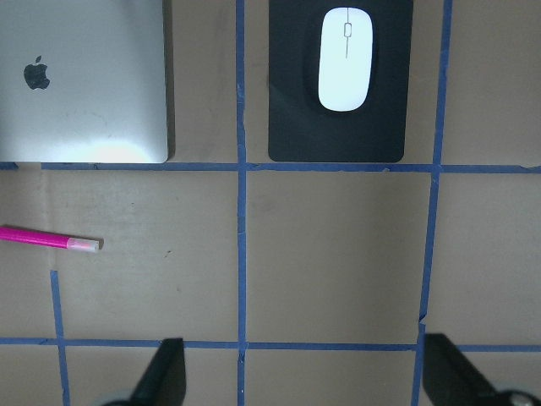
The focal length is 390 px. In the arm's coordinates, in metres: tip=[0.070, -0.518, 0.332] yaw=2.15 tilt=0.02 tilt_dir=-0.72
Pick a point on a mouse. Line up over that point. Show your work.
Mouse: pixel (347, 29)
Spot straight below the gripper: (287, 217)
Error right in the image: about 0.068 m
Error up in the image: about 0.216 m
Image right, in the arm's axes = (cos(yaw), sin(yaw)) = (cos(2.15), sin(2.15)) = (-0.547, 0.837)
Image up, in the arm's axes = (-sin(yaw), cos(yaw)) = (-0.837, -0.547)
Move = error right * image right + error up * image up = 0.068 * (-0.547, 0.837) + 0.216 * (-0.837, -0.547) = (-0.218, -0.061) m
Target = tip + move = (0.070, -0.518) + (-0.218, -0.061) = (-0.148, -0.579) m
Length of the move = sqrt((-0.218)^2 + (-0.061)^2) = 0.226 m
Lined up before the move (within 0.02 m)? 0.226 >= 0.02, so no
